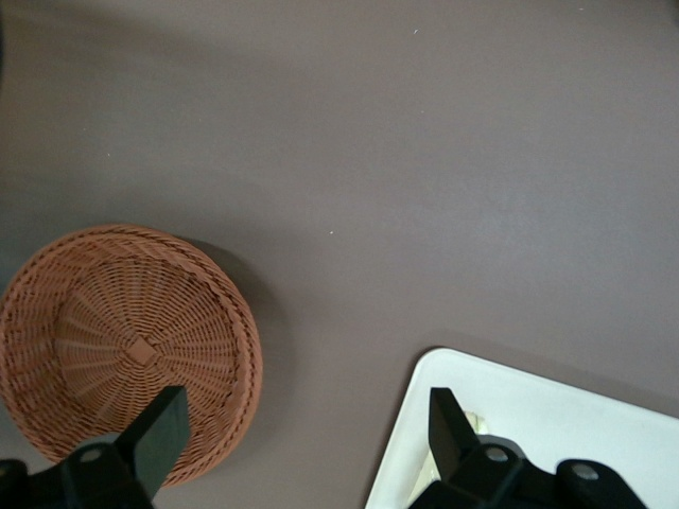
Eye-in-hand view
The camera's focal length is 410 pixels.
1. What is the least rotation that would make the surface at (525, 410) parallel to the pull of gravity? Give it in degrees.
90°
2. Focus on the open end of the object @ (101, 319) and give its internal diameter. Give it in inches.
10.4 inches
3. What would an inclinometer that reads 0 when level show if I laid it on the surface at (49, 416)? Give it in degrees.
55°
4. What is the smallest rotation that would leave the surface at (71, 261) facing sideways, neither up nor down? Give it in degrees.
33°
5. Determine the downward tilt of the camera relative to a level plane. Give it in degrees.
84°
